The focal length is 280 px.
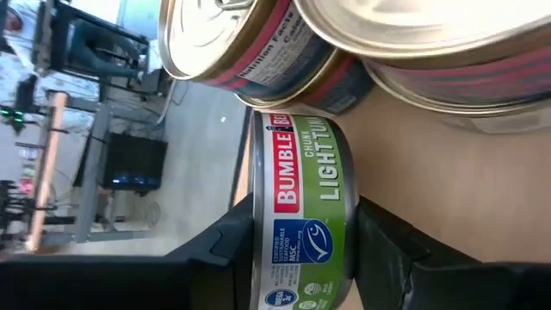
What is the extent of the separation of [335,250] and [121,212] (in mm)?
3135

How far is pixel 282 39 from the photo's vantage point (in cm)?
9.4

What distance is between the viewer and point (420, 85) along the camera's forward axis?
76mm

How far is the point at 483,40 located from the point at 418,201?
0.085 meters

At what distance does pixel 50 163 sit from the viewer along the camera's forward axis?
2083 mm

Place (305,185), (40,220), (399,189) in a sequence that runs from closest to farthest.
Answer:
(305,185) → (399,189) → (40,220)

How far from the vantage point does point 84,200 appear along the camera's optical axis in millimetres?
2299

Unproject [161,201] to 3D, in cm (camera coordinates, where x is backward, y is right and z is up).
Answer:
(-240.9, -101.0, -38.4)

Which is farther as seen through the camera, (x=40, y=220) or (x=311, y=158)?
(x=40, y=220)

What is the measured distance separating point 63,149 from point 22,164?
0.296 metres

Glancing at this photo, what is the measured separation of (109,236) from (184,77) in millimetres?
2858

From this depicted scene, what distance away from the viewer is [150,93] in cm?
258.8

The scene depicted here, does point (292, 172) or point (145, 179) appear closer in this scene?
point (292, 172)

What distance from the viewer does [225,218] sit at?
0.259 feet

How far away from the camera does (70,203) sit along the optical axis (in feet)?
7.873

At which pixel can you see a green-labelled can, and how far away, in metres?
[303, 215], 0.084 metres

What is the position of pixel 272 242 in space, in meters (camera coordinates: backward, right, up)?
(-0.082, -0.002, -0.025)

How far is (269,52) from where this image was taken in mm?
97
